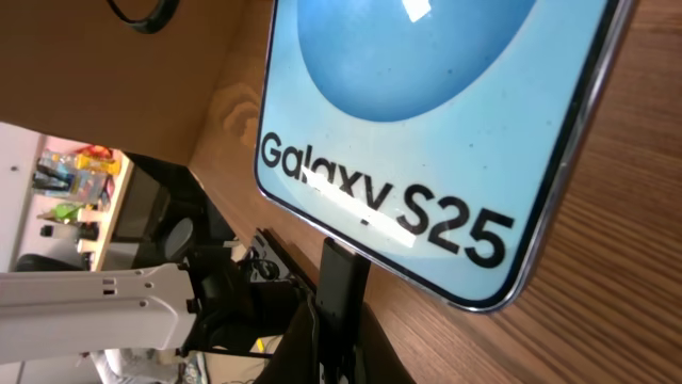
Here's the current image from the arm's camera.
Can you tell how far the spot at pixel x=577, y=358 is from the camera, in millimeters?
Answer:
about 238 mm
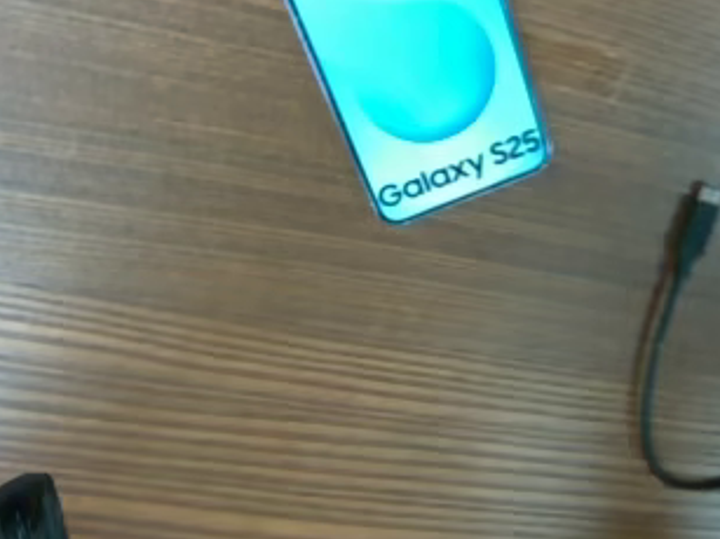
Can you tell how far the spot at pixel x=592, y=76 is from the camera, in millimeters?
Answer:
about 276 mm
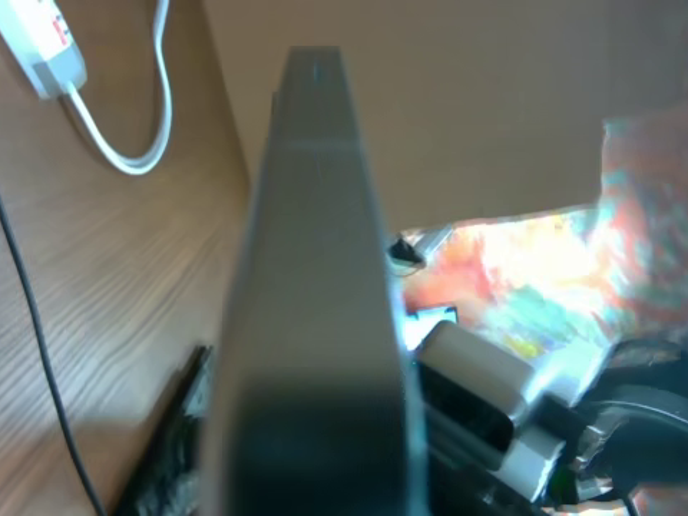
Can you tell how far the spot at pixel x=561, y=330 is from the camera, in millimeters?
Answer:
about 2444 mm
